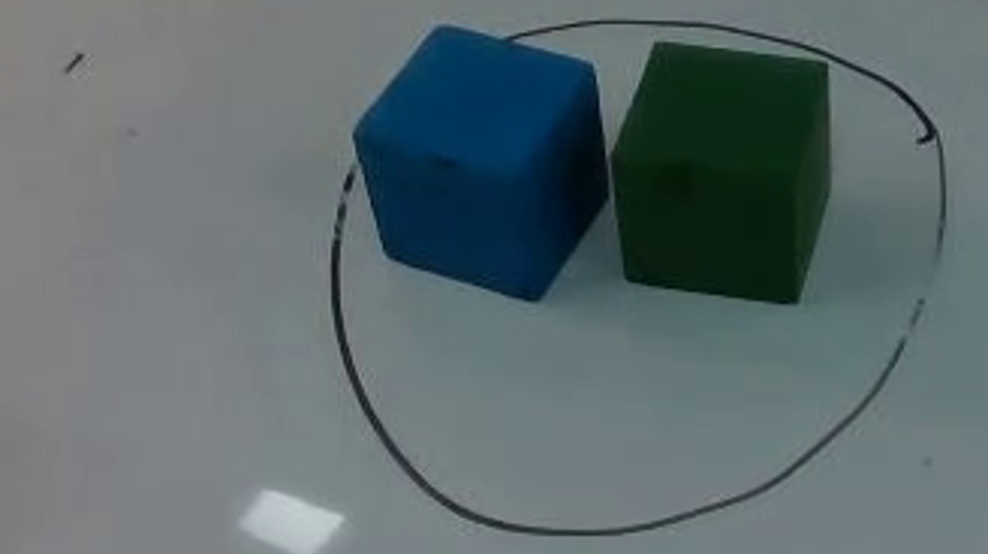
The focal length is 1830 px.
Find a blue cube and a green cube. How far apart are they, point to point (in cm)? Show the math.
Blue cube: pixel (480, 149), depth ≈ 47.9 cm
Green cube: pixel (721, 164), depth ≈ 47.1 cm
Gap across the image ≈ 6.3 cm
Depth gap = 47.9 - 47.1 = 0.8 cm
Distance = sqrt(gap across the image^2 + depth gap^2) = sqrt(6.3^2 + 0.8^2) = 6.4 cm
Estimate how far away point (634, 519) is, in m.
0.464
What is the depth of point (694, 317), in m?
0.509
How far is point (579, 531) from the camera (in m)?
0.462
